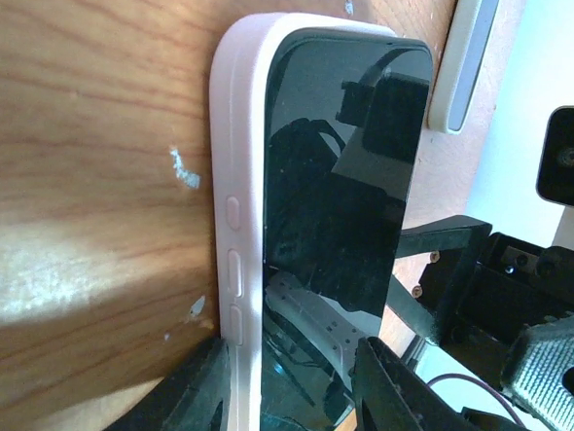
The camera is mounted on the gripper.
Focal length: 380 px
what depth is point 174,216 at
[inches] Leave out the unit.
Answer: 2.8
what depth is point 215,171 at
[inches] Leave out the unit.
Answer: 2.9
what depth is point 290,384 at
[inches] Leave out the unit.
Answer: 4.0
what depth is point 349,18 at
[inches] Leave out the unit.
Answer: 4.3
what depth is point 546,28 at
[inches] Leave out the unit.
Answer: 23.7
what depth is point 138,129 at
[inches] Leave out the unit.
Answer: 2.4
